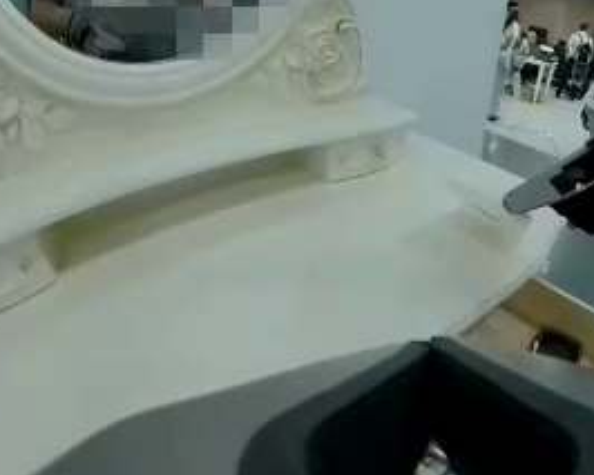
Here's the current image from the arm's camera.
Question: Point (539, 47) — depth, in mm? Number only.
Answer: 3630

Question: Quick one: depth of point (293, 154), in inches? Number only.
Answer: 22.7

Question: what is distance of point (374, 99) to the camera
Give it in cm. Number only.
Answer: 60.1

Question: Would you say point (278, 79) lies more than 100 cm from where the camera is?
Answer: no

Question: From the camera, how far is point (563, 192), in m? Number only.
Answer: 0.225

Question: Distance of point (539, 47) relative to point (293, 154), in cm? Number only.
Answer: 537.8

